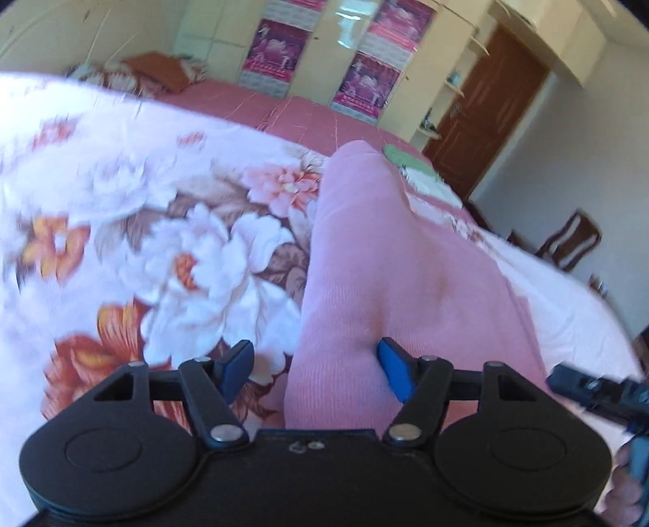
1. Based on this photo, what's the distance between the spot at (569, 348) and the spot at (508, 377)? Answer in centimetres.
37.7 cm.
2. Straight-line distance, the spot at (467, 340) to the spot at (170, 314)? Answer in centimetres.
18.2 cm.
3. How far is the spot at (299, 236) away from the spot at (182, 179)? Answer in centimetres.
10.9 cm.
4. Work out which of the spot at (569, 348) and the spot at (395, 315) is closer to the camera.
The spot at (395, 315).
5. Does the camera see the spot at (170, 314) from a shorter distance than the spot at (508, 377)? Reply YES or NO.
NO.
